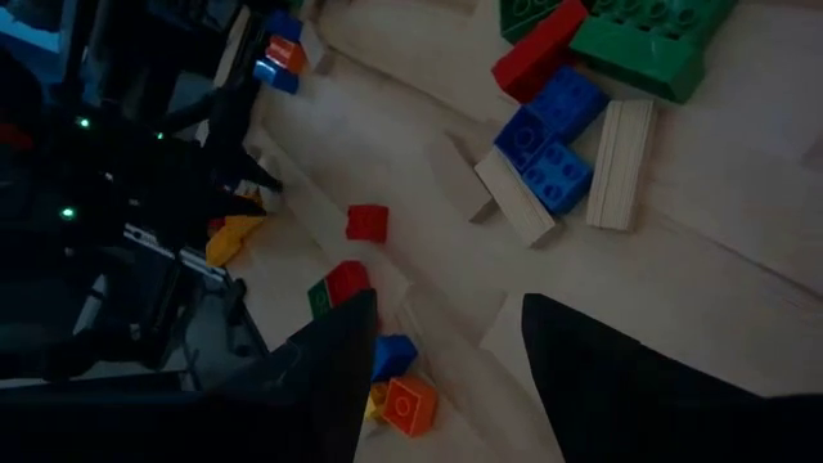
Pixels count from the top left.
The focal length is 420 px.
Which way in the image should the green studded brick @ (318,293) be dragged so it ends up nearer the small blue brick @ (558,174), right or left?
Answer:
right
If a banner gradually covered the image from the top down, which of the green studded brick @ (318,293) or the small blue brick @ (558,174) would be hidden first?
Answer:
the small blue brick
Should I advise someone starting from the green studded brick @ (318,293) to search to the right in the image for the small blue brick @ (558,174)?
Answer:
yes
